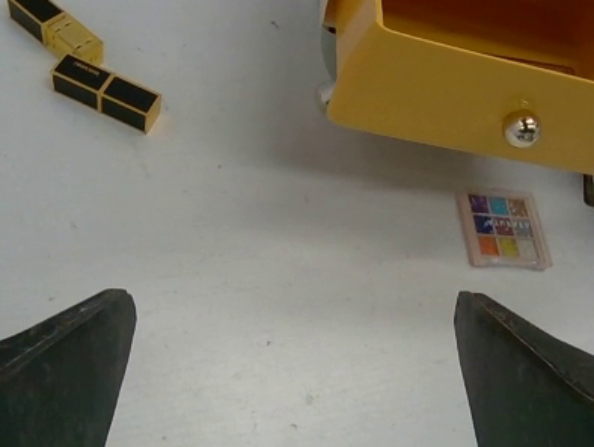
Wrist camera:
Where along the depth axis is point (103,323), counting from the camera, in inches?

Its depth is about 5.2 inches.

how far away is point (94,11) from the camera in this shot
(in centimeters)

Approximately 48.0 centimeters.

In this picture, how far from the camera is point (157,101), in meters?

Depth: 0.431 meters.

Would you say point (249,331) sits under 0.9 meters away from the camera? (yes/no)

yes

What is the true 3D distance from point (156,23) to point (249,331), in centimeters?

Just about 27.0 centimeters.

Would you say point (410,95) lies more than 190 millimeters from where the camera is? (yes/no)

yes

